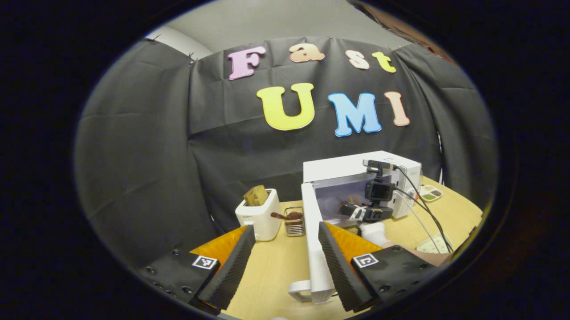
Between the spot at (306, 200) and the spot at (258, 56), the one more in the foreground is the spot at (306, 200).
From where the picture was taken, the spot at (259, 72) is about 0.769 meters away.
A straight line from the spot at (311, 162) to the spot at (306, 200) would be 0.360 meters long.
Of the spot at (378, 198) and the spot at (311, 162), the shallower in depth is the spot at (378, 198).
